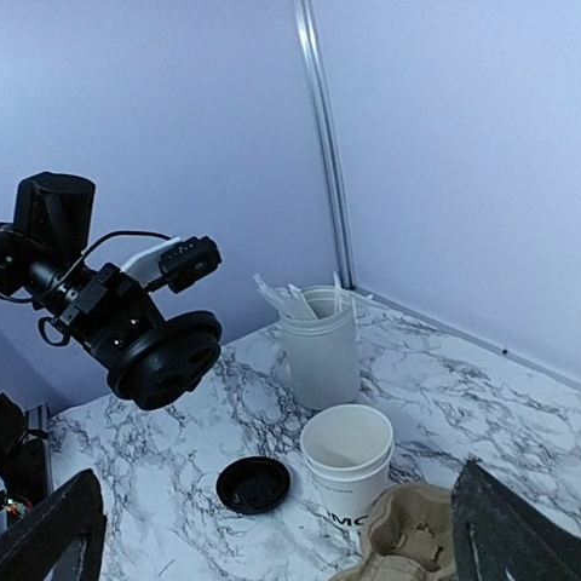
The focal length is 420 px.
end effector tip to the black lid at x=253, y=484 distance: 17.3 inches.
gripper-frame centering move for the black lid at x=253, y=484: Left: 1.0 inches, down: 13.7 inches.
